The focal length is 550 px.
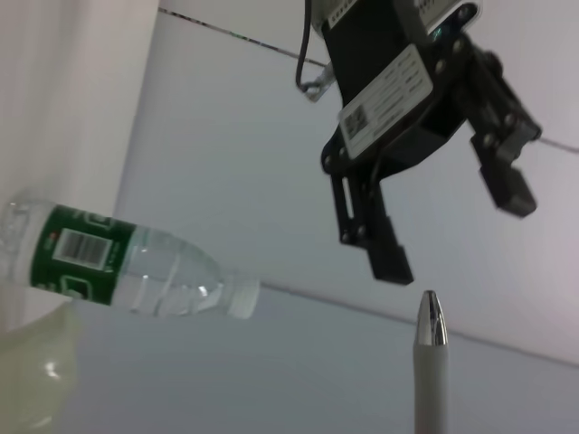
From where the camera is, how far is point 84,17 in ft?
1.33

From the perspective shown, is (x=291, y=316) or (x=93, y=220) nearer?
(x=93, y=220)

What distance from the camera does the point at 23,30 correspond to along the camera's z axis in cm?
30.2

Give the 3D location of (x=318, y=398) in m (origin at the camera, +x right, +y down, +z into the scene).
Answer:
(0.030, 0.235, 0.717)

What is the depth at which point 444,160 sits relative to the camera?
83.4cm

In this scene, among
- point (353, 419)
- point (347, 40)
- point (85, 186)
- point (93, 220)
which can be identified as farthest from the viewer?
point (353, 419)

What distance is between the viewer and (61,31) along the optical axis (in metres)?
0.37

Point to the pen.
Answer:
(431, 362)

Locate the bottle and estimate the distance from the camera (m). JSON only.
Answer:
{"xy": [127, 263], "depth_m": 0.363}

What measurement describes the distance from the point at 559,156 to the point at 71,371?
732 millimetres

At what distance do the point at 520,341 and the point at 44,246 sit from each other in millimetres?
834

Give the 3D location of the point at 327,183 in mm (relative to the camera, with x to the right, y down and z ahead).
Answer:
(50, -53, 843)

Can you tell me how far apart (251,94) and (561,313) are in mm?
632

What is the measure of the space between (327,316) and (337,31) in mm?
624

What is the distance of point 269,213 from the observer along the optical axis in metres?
0.86

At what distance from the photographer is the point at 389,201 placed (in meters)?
0.85

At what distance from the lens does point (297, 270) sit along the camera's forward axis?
89.4cm

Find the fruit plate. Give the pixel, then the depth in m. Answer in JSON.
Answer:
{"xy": [36, 381], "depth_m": 0.435}

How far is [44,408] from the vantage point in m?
0.45
